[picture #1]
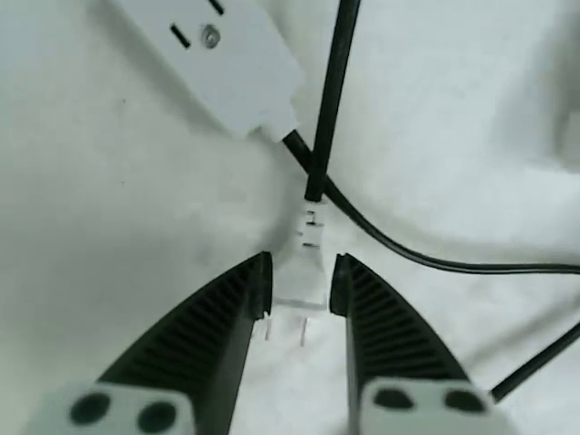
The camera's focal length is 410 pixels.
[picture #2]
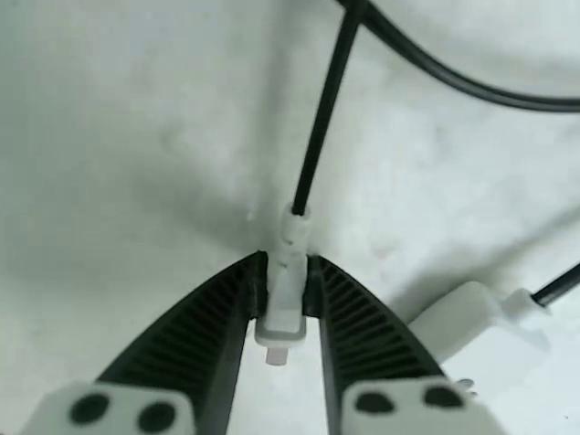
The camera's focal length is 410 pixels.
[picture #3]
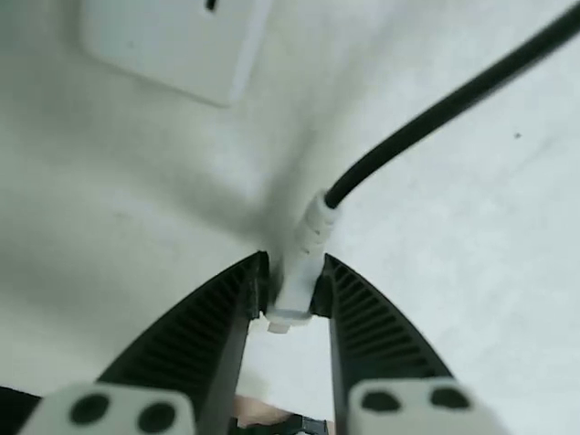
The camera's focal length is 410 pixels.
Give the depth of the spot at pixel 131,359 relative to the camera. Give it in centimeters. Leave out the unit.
8.6

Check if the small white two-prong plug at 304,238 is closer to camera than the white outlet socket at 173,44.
Nope

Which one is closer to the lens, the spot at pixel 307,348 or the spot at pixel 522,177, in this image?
spot at pixel 522,177

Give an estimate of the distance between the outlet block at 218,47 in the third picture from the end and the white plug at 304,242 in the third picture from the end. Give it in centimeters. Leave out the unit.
6.1

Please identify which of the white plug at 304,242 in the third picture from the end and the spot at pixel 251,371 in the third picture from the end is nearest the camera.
white plug at 304,242 in the third picture from the end

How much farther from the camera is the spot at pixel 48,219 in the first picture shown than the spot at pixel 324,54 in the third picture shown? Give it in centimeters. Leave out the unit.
5.3

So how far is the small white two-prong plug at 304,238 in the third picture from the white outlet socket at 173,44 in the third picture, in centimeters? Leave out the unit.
5.6

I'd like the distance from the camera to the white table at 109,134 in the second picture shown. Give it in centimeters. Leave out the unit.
10.3

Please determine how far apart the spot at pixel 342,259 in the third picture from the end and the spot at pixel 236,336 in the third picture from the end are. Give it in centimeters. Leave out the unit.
4.2

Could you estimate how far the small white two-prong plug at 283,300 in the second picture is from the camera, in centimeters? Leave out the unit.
11.7

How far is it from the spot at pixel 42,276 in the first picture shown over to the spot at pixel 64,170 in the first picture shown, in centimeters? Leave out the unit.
3.9

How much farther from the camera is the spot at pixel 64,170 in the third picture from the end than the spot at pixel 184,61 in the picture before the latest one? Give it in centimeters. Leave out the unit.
4.5

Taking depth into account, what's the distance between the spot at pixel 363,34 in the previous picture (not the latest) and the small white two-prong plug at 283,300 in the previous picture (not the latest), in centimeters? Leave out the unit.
7.1

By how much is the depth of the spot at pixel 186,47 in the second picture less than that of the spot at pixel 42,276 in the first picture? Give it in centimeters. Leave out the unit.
5.6

